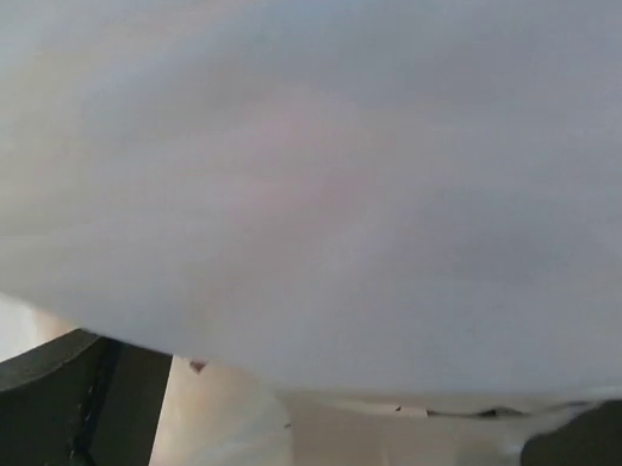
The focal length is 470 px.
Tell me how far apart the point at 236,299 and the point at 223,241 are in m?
0.021

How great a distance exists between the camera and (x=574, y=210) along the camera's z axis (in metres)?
0.163

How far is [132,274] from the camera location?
0.167m

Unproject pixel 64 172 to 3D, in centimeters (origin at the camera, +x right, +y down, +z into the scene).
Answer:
(-9.8, -2.4, 18.1)

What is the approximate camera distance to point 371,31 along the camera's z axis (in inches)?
6.46

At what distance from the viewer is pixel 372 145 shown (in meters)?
0.166

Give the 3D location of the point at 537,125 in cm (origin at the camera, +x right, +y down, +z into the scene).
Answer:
(8.0, -3.8, 16.5)

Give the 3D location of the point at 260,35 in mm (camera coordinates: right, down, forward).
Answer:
(-18, -72, 167)

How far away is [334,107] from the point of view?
167mm

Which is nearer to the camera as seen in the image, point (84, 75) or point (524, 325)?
point (524, 325)

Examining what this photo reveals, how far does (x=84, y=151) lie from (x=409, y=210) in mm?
127

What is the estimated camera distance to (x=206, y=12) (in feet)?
0.568

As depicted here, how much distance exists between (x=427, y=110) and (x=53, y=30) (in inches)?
6.03

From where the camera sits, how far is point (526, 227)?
16.2 centimetres

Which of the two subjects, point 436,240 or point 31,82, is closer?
point 436,240

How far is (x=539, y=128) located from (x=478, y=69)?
1.17 inches

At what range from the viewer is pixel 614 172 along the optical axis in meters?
0.161

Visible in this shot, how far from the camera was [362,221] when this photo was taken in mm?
163

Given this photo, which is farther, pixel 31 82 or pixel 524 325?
pixel 31 82

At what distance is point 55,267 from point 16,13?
4.25 inches

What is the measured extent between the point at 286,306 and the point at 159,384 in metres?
0.050
